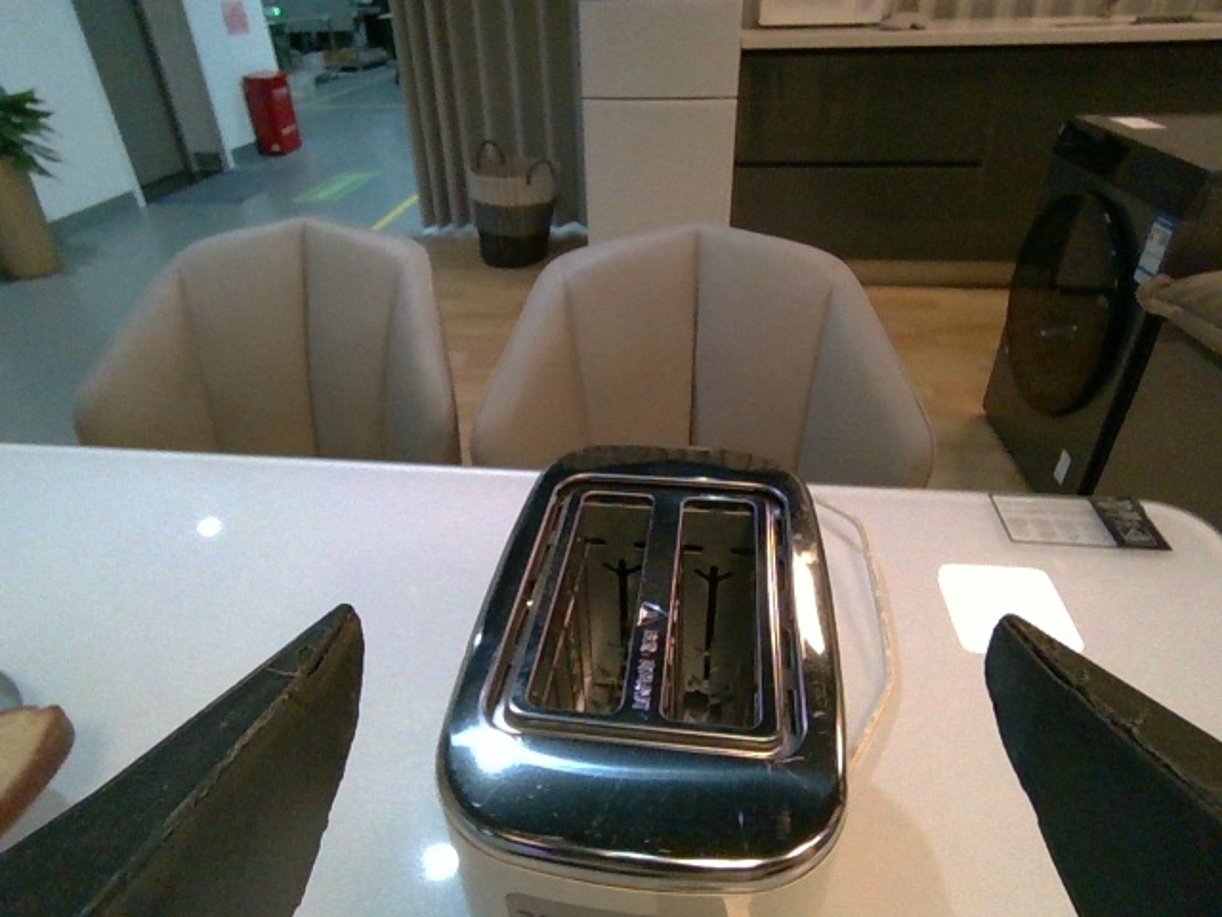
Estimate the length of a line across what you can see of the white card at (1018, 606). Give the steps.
True size ≈ 9.6 cm
Endpoints: (947, 610), (1063, 605)
Apparent size = √((1063 - 947)² + (610 - 605)²) = 116 px
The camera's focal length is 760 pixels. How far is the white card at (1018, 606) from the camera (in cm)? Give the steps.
Depth = focal length · true size / apparent size = 760 · 9.6 / 116 = 62.9 cm
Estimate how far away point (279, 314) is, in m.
0.96
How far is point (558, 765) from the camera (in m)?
0.27
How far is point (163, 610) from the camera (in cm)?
60.2
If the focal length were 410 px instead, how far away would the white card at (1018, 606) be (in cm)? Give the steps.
Depth = focal length · true size / apparent size = 410 · 9.6 / 116 = 33.9 cm
